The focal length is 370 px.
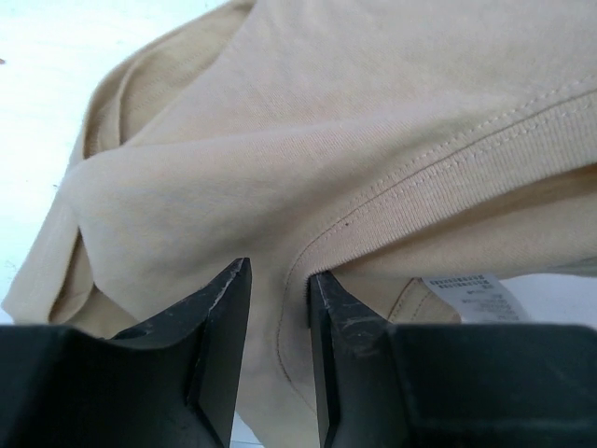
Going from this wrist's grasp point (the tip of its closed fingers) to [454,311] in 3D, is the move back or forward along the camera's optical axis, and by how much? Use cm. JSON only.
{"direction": "forward", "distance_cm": 3.2}

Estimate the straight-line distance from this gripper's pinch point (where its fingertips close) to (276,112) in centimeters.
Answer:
6.4

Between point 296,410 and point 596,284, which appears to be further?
point 596,284

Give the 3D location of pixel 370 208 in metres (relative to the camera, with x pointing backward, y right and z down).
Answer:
(-0.120, 0.026, -0.006)

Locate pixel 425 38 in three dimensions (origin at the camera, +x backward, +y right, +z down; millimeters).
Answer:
(-125, 46, -65)

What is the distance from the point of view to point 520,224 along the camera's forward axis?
117 mm

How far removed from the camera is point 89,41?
211mm

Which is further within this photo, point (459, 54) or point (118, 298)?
point (118, 298)

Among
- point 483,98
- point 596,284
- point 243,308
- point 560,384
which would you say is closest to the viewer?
point 560,384

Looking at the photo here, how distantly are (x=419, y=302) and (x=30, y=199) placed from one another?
8.84 inches

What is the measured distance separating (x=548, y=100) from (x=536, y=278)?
15.1 cm

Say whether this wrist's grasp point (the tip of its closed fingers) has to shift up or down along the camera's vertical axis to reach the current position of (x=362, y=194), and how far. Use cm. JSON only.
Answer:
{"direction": "up", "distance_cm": 2.8}

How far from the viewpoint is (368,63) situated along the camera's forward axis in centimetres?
13.5

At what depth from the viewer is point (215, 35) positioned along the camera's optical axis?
20.9 centimetres

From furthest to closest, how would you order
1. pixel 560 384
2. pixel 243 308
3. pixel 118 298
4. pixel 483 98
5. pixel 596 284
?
pixel 596 284 → pixel 118 298 → pixel 243 308 → pixel 483 98 → pixel 560 384

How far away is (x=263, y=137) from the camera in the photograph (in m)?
0.130

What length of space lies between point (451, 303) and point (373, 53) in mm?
118

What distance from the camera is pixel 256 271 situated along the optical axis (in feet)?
0.512

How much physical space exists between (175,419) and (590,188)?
0.130 m

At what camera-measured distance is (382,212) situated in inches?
4.64

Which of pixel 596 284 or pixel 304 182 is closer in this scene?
pixel 304 182

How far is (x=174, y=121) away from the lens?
6.76 inches

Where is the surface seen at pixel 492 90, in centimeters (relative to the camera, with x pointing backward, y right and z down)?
(-10.9, 6.1, -4.1)

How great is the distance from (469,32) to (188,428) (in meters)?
0.138

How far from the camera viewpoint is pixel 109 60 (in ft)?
0.694

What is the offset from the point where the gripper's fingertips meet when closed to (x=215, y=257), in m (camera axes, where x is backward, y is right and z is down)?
(-0.004, -0.026, -0.004)

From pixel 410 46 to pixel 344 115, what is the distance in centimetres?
3.2
